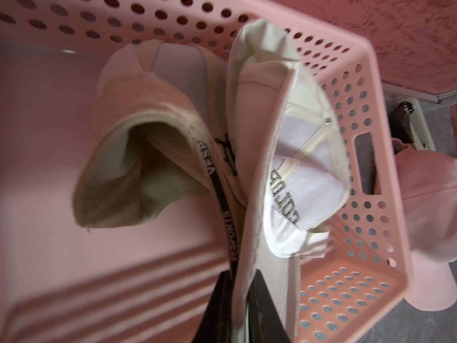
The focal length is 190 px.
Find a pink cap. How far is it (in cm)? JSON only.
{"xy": [447, 215], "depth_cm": 25.9}
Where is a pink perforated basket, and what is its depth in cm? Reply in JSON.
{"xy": [62, 283], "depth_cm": 13.5}
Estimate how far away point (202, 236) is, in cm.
18.4
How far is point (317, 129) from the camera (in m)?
0.146
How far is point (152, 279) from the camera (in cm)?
16.0
